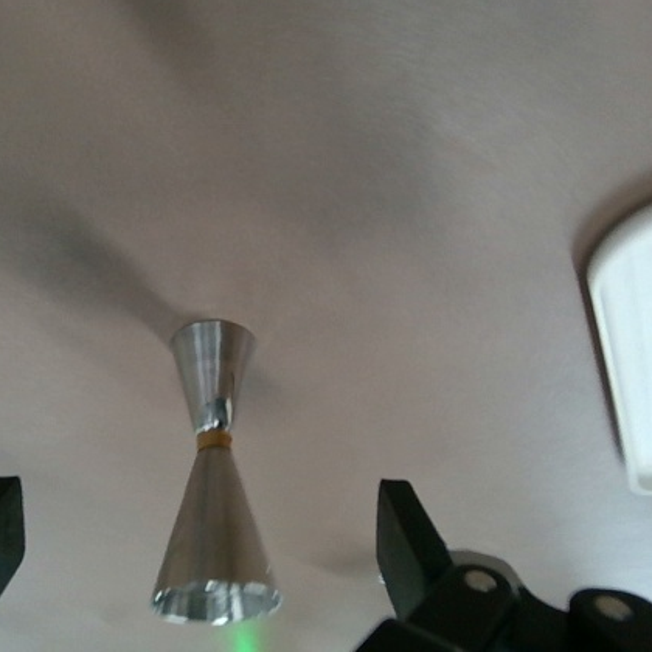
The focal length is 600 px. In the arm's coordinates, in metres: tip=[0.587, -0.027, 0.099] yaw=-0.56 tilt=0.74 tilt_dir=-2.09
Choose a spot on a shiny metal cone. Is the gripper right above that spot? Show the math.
Shiny metal cone: pixel (213, 581)
Going straight down, the gripper lands at: (197, 250)
Offset right in the picture ~ 0.001 m
Offset up in the picture ~ -0.049 m
Picture right, in the arm's axes = (cos(yaw), sin(yaw)) = (cos(-0.56), sin(-0.56)) = (0.847, -0.531)
Picture up, in the arm's axes = (-sin(yaw), cos(yaw)) = (0.531, 0.847)
Move = offset right * picture right + offset up * picture up = 0.001 * (0.847, -0.531) + (-0.049) * (0.531, 0.847) = (-0.025, -0.042) m
Target = tip + move = (0.587, -0.027) + (-0.025, -0.042) = (0.562, -0.069) m
Length of the move = sqrt((-0.025)**2 + (-0.042)**2) = 0.049 m
Lined up (within 0.02 m)? 0.049 >= 0.02, so no
